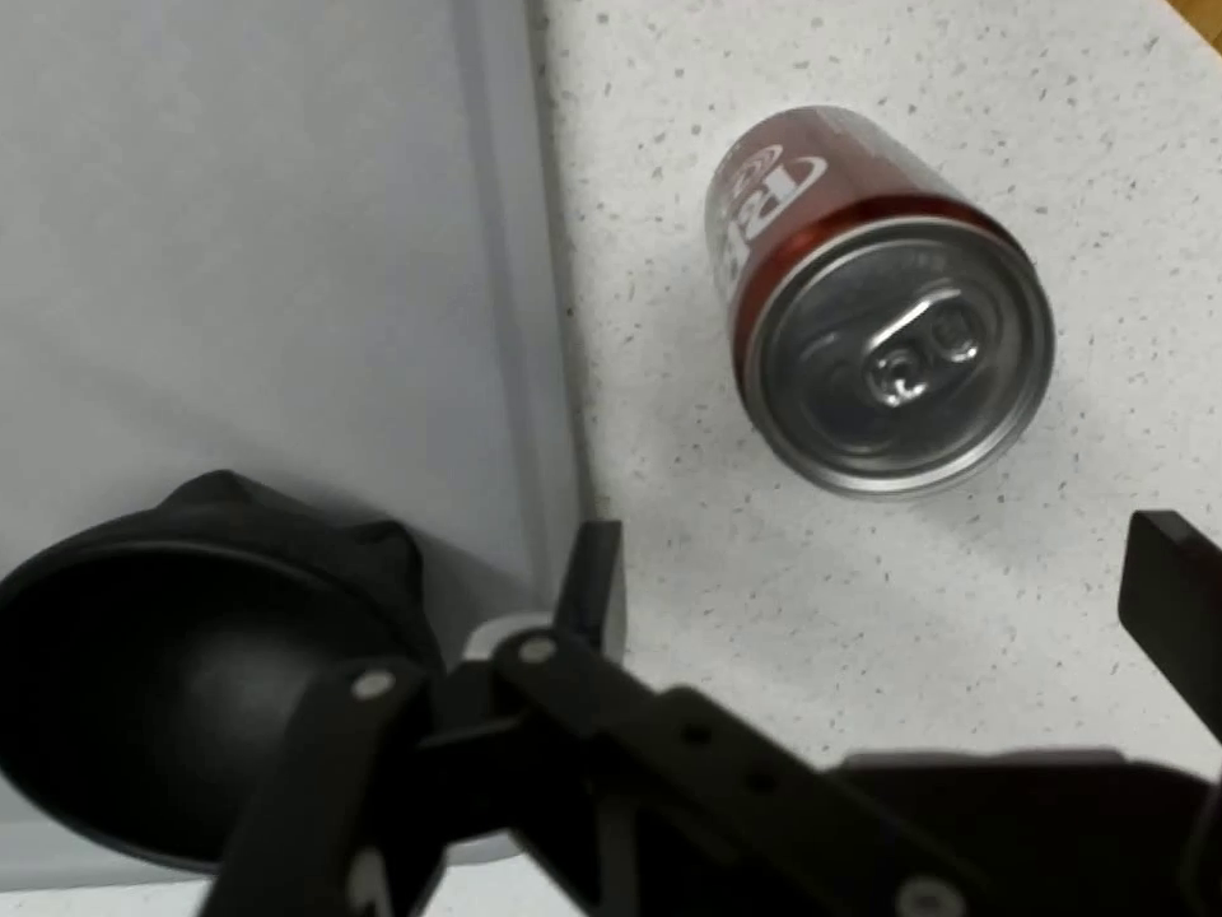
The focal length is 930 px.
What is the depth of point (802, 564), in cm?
30.9
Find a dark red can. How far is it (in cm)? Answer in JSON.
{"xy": [882, 319], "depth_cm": 16.3}
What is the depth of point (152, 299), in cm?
25.2
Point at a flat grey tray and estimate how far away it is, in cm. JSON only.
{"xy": [260, 255], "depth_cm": 24.7}
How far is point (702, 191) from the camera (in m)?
0.247
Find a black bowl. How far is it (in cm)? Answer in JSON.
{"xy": [171, 688], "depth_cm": 28.0}
